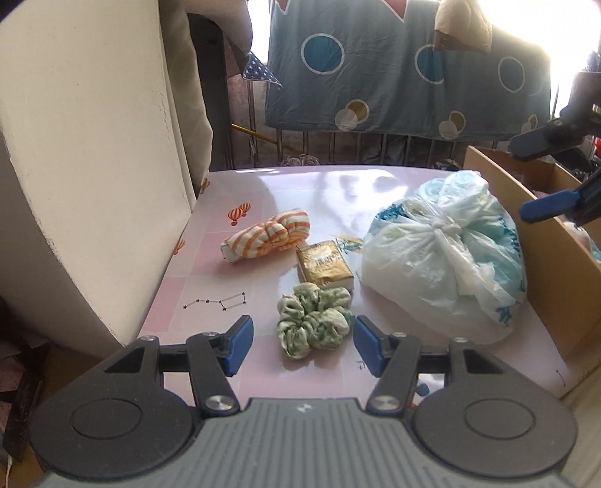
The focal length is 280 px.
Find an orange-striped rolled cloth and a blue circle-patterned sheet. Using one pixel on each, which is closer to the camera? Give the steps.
Orange-striped rolled cloth: pixel (269, 235), depth ~ 37.4 cm
Blue circle-patterned sheet: pixel (406, 68), depth ~ 110.9 cm
Compare the depths: 37.4 < 110.9
Closer to the camera: orange-striped rolled cloth
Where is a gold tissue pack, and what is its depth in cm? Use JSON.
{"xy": [325, 267], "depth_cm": 33.5}
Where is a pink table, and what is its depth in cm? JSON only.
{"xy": [210, 285], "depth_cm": 35.4}
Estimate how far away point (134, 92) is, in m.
0.26
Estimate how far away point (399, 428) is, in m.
0.05
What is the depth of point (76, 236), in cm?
20.3
